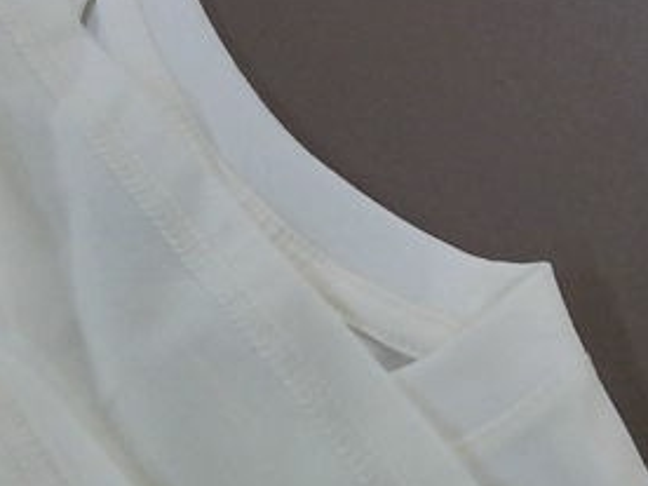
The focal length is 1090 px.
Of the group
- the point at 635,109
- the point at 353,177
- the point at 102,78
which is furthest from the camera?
the point at 102,78

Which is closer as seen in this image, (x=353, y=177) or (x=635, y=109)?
(x=635, y=109)

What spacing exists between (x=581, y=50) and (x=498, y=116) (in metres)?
0.026

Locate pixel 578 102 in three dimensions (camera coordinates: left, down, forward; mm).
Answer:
(-61, -34, 257)

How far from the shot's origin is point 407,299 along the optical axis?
25.1cm

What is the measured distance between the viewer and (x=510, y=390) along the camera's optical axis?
0.230 m

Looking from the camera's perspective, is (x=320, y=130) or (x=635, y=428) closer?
(x=635, y=428)

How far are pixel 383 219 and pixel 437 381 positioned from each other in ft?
0.146

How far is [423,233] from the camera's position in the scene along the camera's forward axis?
0.843 feet

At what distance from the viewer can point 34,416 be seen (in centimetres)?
27.6

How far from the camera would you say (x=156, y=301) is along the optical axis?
27.3 cm

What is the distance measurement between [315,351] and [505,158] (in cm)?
6.4

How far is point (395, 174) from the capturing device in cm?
26.7

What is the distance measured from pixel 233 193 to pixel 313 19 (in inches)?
2.11

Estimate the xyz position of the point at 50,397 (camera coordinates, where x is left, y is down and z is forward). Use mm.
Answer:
(66, 38, 276)

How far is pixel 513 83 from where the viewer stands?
26.5 cm

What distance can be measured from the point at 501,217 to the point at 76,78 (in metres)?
0.128

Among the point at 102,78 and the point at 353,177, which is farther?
the point at 102,78

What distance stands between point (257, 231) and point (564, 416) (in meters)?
0.091

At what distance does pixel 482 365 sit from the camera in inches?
9.25

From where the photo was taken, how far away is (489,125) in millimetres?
263

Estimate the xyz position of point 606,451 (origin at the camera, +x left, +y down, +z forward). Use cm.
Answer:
(-5.8, 4.3, 21.9)

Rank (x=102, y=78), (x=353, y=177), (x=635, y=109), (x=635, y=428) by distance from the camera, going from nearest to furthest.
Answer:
(x=635, y=428)
(x=635, y=109)
(x=353, y=177)
(x=102, y=78)
